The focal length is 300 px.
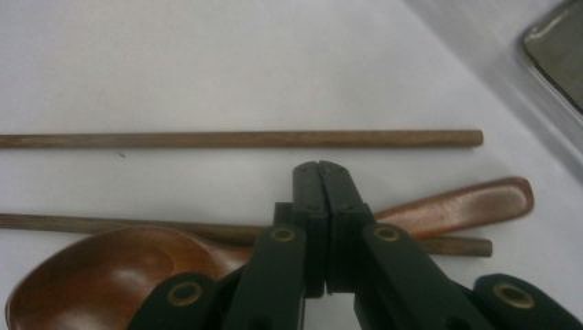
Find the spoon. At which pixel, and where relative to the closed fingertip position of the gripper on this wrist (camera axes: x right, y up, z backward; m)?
(124,264), offset (-0.056, -0.022, 0.028)

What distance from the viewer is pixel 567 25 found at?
0.411ft

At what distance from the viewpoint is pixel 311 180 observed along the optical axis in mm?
87

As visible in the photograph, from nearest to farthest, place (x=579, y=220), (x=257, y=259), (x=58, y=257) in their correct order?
(x=257, y=259), (x=58, y=257), (x=579, y=220)

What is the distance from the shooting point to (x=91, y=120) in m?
0.123

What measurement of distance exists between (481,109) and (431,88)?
0.079 feet

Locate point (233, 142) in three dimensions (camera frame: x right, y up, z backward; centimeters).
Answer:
(-2.3, 0.9, -12.0)

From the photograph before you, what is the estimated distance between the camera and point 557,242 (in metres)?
0.123

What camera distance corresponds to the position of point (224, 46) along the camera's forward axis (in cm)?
13.0

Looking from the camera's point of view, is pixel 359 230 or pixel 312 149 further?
pixel 312 149

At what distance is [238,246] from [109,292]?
0.125 ft

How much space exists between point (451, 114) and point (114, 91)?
14.5cm

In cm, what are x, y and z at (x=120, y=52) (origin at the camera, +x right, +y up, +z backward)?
(-7.4, 4.8, -12.8)

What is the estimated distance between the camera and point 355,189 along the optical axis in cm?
8.3

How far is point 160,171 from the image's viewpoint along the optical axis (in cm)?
12.1

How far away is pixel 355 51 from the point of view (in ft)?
0.435

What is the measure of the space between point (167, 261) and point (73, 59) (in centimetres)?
10.1

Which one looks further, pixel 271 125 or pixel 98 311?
pixel 271 125
